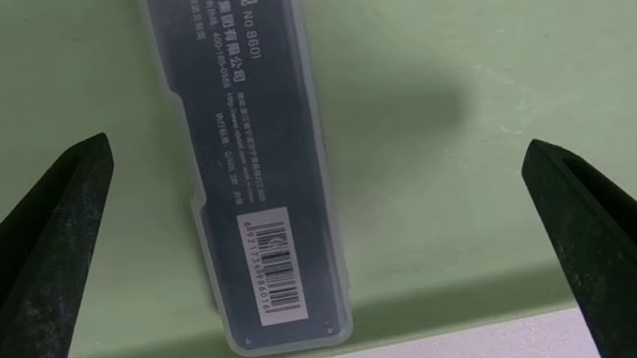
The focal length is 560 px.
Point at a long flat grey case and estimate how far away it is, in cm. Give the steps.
Position in the image: (238, 108)
Edge pixels: (183, 116), (315, 94)
Span in pixels = √((315 - 183)² + (116 - 94)²) = 134 px
True span ≈ 3.2 cm
Depth = focal length × true span / span in pixels = 560 × 3.2 / 134 = 13.4 cm
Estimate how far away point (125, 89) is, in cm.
14.4
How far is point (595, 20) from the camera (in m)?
0.139
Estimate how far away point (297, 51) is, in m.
0.127
